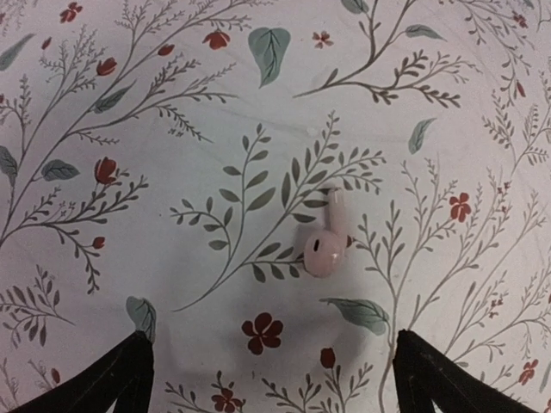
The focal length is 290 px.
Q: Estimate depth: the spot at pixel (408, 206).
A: That's 0.117 m.
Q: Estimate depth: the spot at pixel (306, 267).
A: That's 0.106 m.
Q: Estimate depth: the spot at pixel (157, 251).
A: That's 0.109 m.
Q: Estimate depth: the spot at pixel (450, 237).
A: That's 0.116 m.
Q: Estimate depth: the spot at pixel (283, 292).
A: That's 0.110 m.
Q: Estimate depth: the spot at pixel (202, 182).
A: That's 0.113 m.
